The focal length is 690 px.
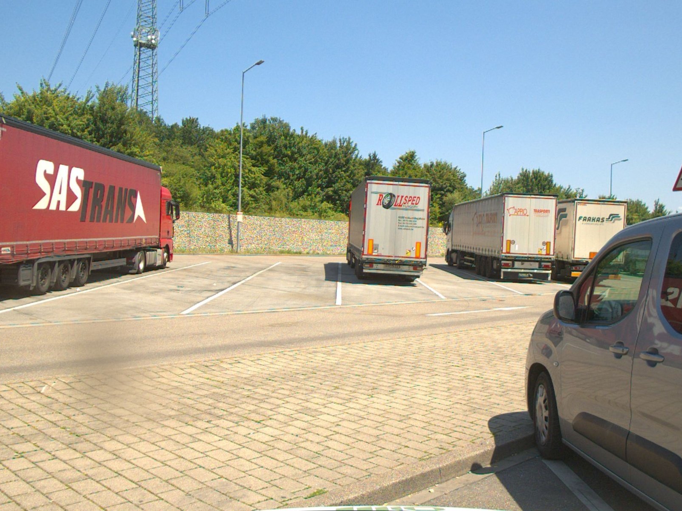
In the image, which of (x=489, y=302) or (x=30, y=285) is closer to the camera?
(x=30, y=285)

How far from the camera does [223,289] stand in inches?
853

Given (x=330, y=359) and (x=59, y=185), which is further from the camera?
(x=59, y=185)

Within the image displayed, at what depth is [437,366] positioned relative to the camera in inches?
325

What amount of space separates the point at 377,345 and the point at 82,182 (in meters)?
13.1

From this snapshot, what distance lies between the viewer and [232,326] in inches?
519

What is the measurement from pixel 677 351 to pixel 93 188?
19627 mm

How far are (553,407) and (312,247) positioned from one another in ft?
160

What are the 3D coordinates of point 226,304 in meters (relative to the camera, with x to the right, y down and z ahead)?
(-2.92, 1.20, 17.67)

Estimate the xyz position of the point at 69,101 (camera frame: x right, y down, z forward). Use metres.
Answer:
(-17.67, -9.54, 45.14)

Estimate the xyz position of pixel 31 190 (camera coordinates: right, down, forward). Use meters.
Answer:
(-7.41, -1.49, 16.62)

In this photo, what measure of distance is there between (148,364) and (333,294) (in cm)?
1329

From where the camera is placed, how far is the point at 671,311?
3.57m

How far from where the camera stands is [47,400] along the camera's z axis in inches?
241

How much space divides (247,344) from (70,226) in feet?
35.1

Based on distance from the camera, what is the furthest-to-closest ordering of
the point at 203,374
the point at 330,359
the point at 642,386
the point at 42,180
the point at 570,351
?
the point at 42,180 > the point at 330,359 > the point at 203,374 > the point at 570,351 > the point at 642,386

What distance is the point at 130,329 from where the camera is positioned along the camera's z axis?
12409mm

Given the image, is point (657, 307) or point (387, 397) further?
point (387, 397)

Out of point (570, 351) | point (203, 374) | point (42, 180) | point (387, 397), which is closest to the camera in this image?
point (570, 351)

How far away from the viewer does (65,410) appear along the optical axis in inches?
226

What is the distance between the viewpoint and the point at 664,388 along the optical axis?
3.47 metres

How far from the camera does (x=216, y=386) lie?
6.78m

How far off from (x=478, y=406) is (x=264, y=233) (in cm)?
4488
